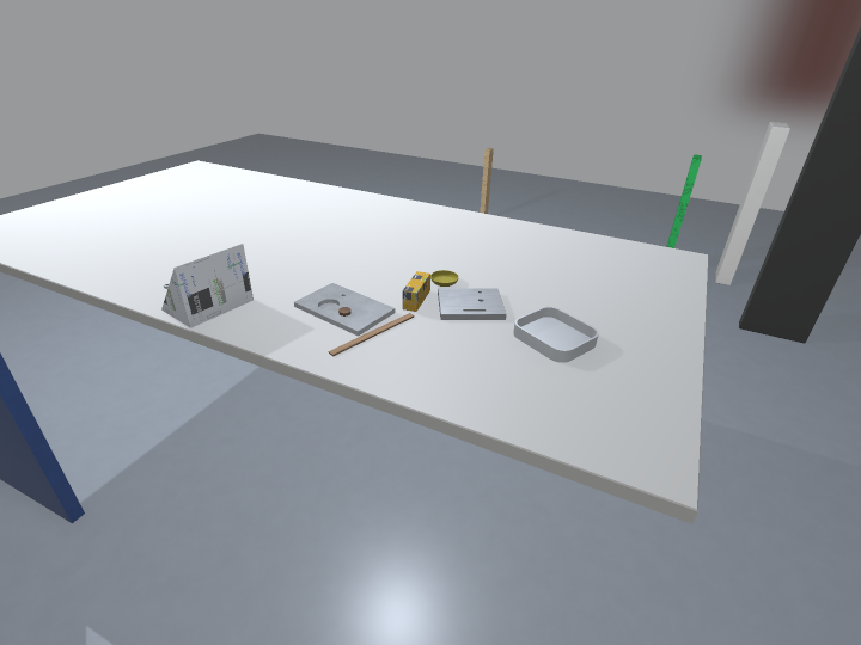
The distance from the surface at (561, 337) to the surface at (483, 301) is 19.1 centimeters.
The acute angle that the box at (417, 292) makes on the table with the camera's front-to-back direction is 16°.
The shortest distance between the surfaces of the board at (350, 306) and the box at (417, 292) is 2.0 centimeters.
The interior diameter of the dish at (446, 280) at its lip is 6.5 centimeters.
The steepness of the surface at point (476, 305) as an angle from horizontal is 1°.
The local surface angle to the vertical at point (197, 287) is 0°.
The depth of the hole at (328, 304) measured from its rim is 1.0 centimeters.
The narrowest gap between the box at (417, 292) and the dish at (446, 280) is 2.3 centimeters.
